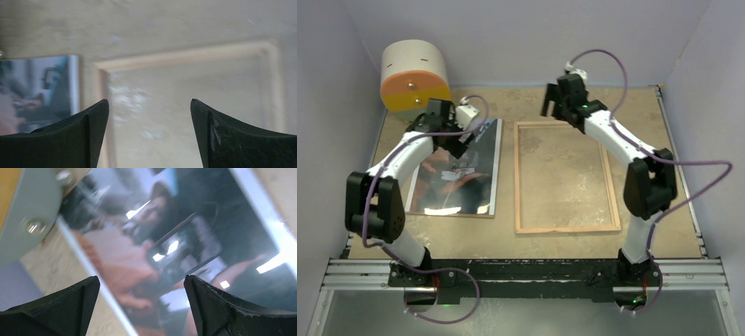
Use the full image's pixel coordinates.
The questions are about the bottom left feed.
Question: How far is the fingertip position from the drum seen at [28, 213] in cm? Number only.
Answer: 19.4

